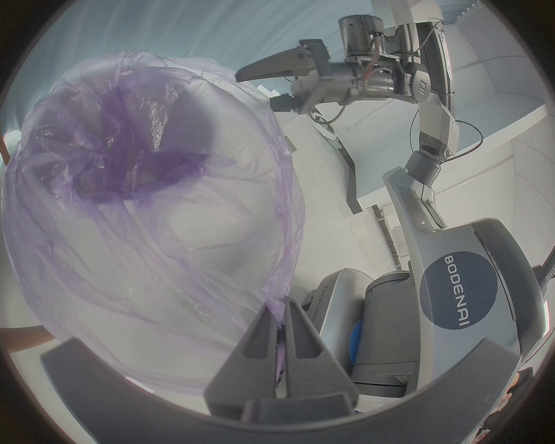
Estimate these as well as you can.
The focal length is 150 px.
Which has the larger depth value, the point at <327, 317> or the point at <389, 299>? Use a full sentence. For the point at <327, 317> versus the point at <389, 299>, the deeper object is the point at <327, 317>.
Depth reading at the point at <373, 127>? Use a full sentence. Along the camera's viewing axis, the point at <373, 127> is 1515mm out.
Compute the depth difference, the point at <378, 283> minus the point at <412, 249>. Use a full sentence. The point at <378, 283> is more remote from the camera than the point at <412, 249> by 61mm.
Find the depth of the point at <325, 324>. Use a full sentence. The range from the camera to the point at <325, 324> is 207mm.
